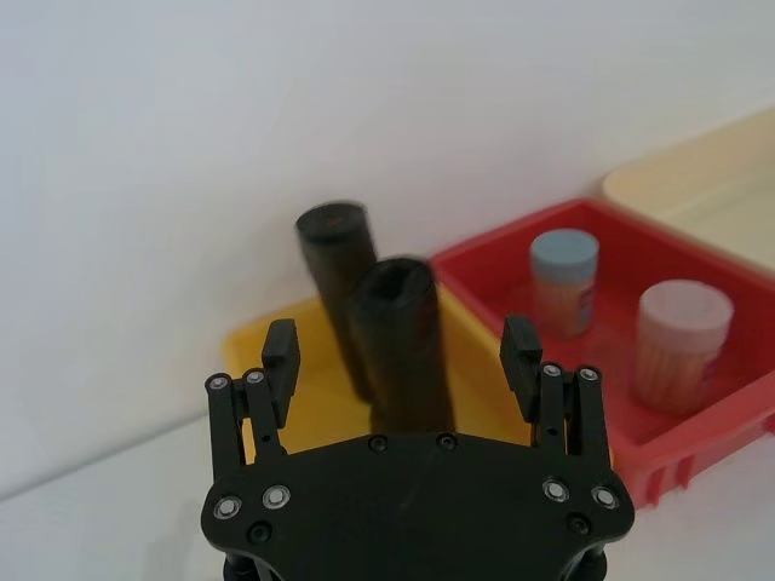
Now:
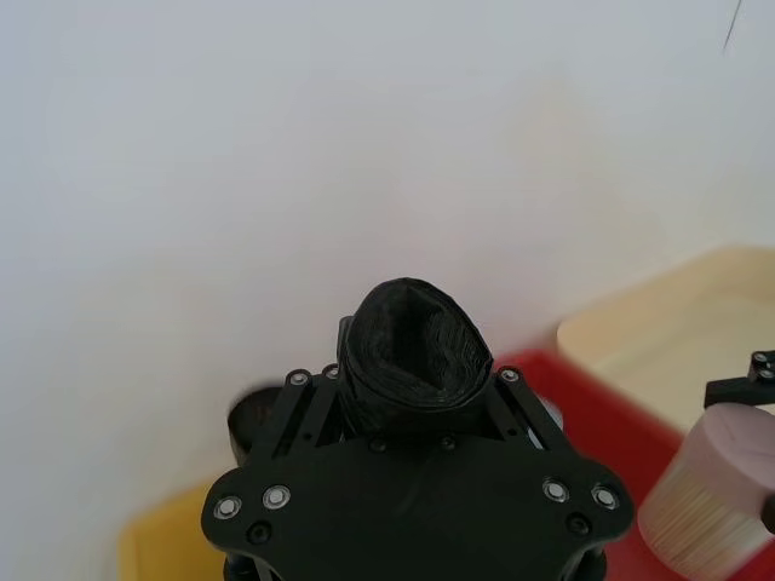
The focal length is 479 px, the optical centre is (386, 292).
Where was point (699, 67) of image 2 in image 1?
out of view
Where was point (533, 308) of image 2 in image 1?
[577, 154]
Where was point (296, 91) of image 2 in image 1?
out of view
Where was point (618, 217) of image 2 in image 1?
[670, 57]
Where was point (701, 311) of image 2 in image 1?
out of view
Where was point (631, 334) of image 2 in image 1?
[688, 188]
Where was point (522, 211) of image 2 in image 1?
[560, 50]
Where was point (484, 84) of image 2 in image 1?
out of view
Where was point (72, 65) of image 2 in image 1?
out of view
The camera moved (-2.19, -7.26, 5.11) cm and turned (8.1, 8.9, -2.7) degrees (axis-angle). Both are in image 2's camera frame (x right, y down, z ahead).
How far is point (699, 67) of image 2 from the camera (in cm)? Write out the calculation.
Same point in image 1: out of view, so can't triangulate
Estimated depth ~ 46.1 cm
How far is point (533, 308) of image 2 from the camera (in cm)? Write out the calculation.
Same point in image 1: (577, 154)
Lens distortion: small
With the camera's turn undone = (577, 154) rotated by (-8.1, -8.9, 2.7) degrees = (495, 236)
Shift in y = 236 - 308 = -72 px
Pixels from centre = 236 - 292 = -56 px
Depth = (focal length * move down - pixels from centre * move ahead) / shift = (479 * (-7.26) - (-56) * 5.11) / (-72) = (-3477.54 - (-286.16)) / (-72) = -3191.38 / (-72) = 44.3 cm
